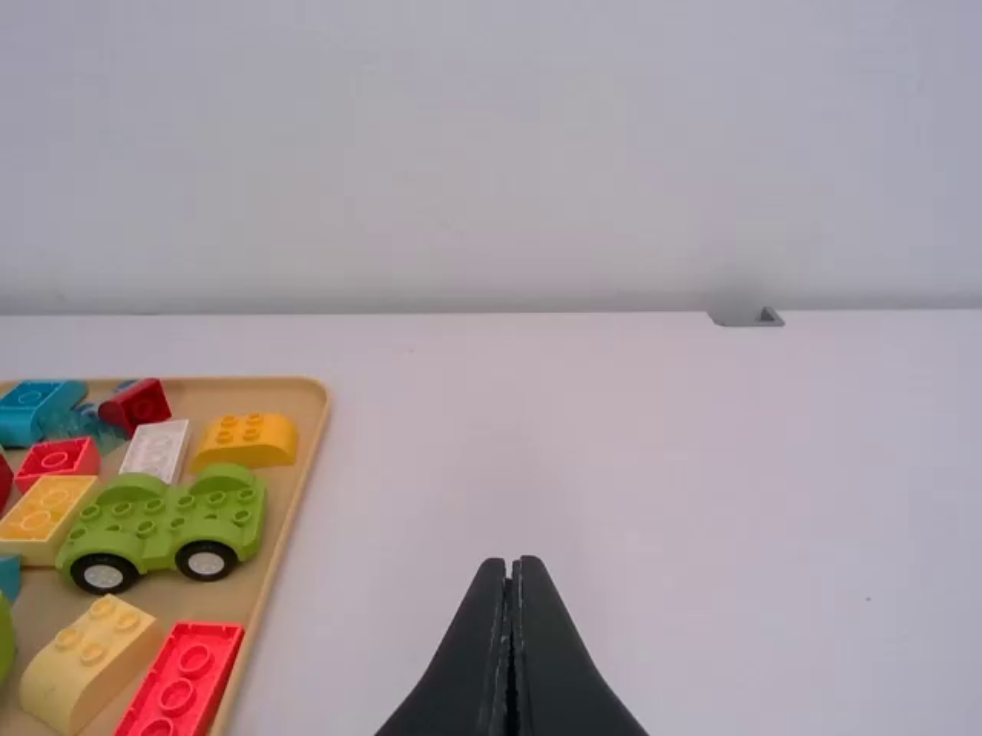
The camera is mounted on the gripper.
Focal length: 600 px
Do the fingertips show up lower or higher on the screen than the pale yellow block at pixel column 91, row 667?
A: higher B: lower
A
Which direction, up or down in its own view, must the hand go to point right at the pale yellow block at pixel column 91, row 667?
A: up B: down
B
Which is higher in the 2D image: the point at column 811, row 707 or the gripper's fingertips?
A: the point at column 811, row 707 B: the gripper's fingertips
B
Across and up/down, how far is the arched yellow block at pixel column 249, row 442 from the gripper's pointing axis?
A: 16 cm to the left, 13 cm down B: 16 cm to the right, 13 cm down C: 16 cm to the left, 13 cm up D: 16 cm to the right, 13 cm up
A
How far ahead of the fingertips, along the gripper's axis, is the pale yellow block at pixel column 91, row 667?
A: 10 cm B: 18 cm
A
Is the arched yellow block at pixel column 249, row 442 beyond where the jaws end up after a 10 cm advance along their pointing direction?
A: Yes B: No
A
